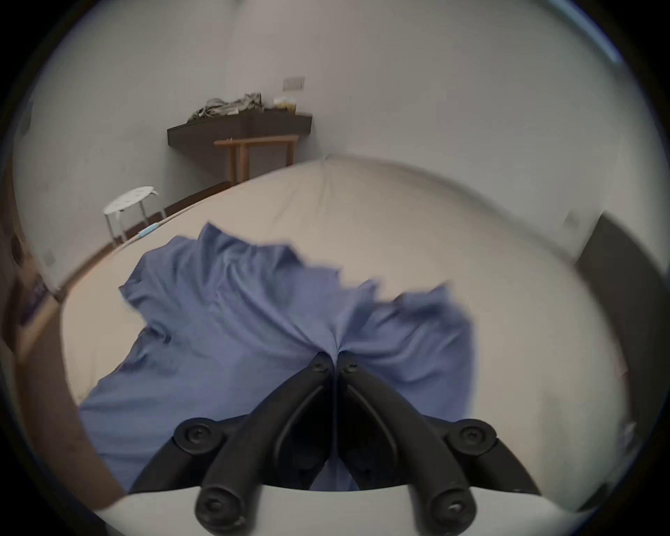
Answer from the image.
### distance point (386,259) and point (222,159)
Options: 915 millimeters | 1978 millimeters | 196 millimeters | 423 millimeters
1978 millimeters

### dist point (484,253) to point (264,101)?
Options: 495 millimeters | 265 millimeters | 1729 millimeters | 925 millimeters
1729 millimeters

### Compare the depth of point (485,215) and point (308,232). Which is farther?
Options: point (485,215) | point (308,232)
point (485,215)

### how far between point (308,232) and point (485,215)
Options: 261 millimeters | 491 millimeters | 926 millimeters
926 millimeters

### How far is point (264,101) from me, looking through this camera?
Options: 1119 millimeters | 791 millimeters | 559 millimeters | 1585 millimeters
1119 millimeters

